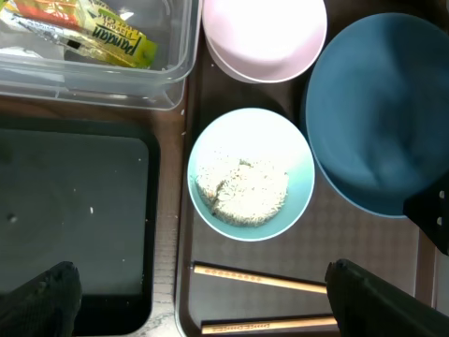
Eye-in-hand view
Prompt: Relative to the gripper, is the light-blue bowl at pixel [252, 132] on the right? Answer yes or no.
Response: yes

Prompt: To get to the light-blue bowl at pixel [252, 132], must the black tray at pixel [0, 173] move right or left in the picture?
Response: right

Prompt: After the gripper moves 10 centimetres in its pointing direction, are the fingertips short of the point level with the light-blue bowl at pixel [252, 132]? Answer yes or no.
Response: yes

